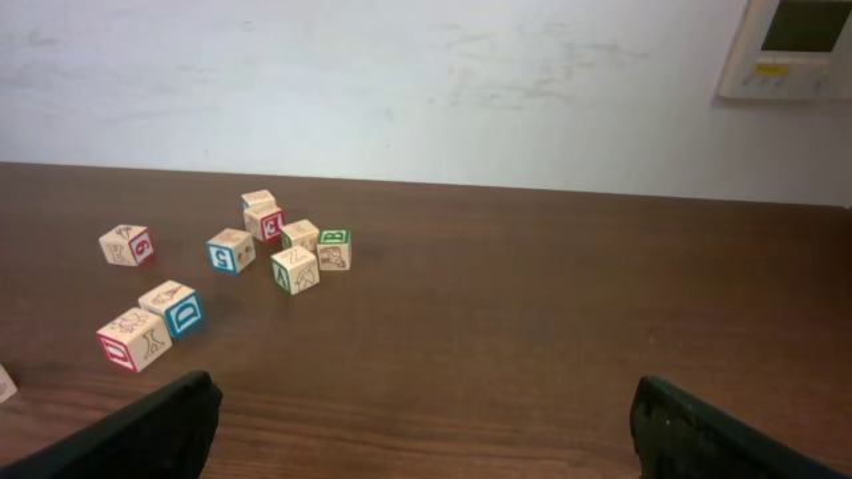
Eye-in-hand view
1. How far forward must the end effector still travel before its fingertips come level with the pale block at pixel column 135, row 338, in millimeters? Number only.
170
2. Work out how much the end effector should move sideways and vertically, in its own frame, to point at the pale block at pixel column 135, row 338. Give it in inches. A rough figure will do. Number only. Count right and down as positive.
-8, 5
